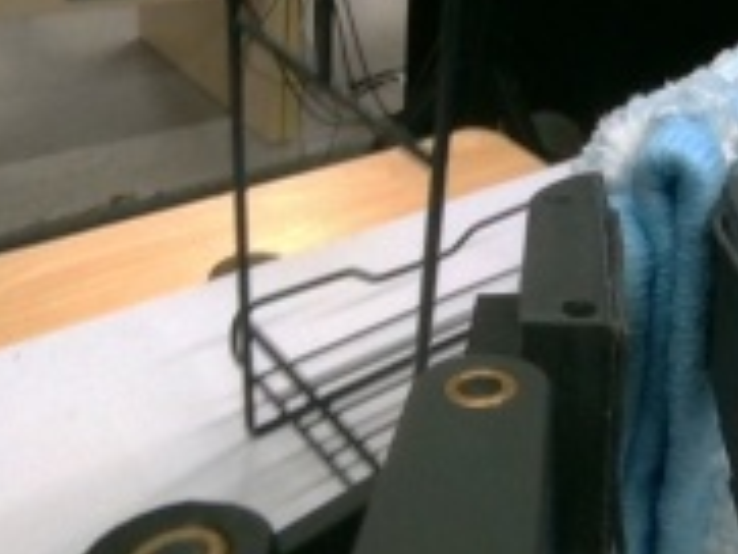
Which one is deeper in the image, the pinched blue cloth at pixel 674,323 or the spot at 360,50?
The spot at 360,50.

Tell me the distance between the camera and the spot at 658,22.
Approx. 1.33m.

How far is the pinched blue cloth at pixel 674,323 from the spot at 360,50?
Approx. 1.93m.

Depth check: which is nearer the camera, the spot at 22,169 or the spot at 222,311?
The spot at 222,311.

